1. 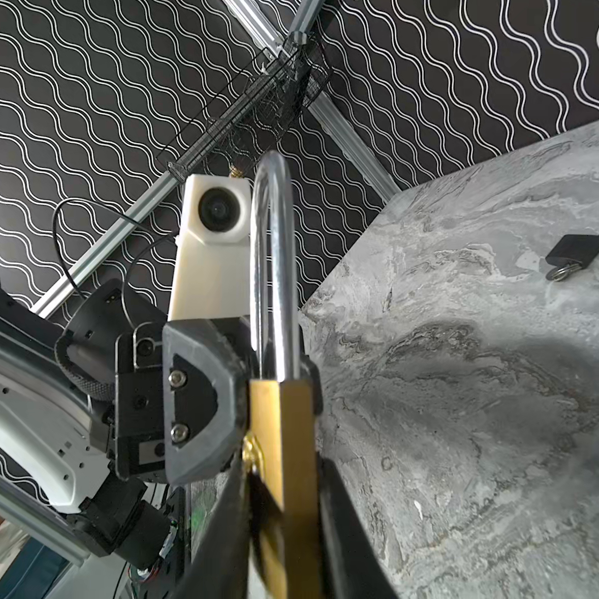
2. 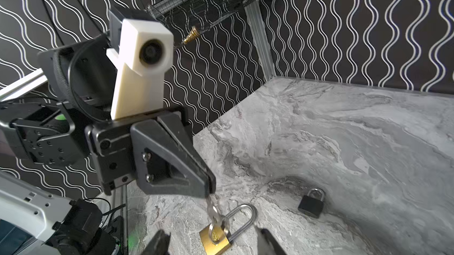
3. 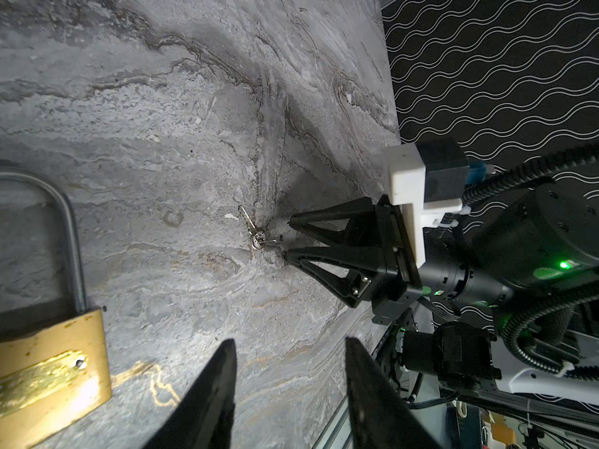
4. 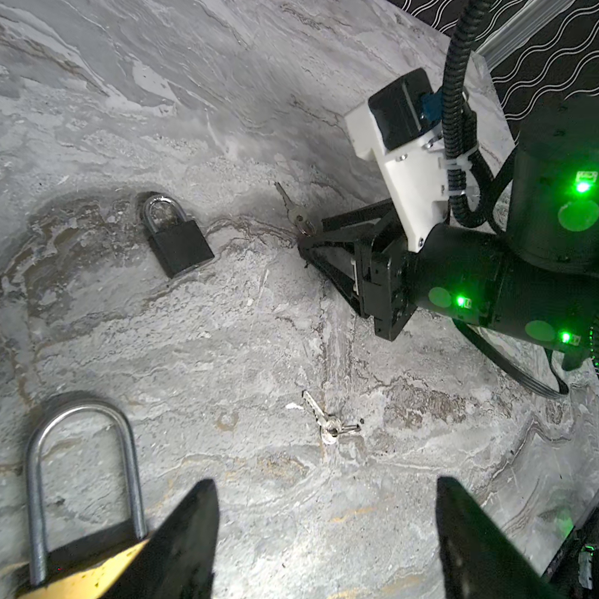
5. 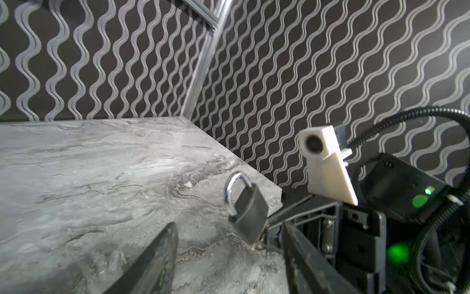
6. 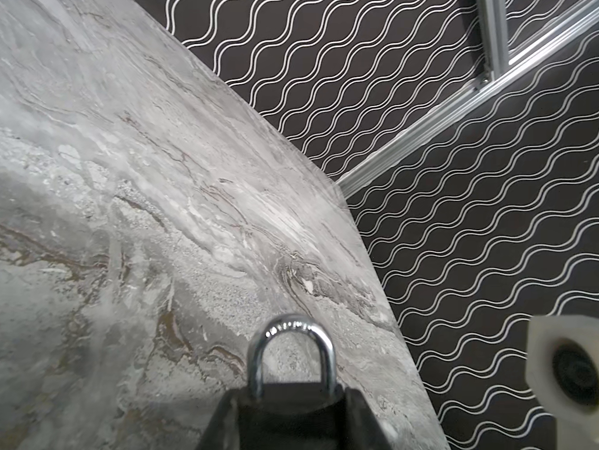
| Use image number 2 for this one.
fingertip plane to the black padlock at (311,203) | 16.3 centimetres |
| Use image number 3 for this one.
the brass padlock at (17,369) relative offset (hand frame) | Left 11.6 centimetres; down 1.8 centimetres; forward 0.7 centimetres |
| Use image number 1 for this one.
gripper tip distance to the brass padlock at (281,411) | 3.3 centimetres |
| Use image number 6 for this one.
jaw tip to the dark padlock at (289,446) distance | 1.4 centimetres |
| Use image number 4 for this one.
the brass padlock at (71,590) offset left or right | Left 11.3 centimetres |
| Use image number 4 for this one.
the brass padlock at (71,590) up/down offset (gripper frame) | Down 9.6 centimetres |
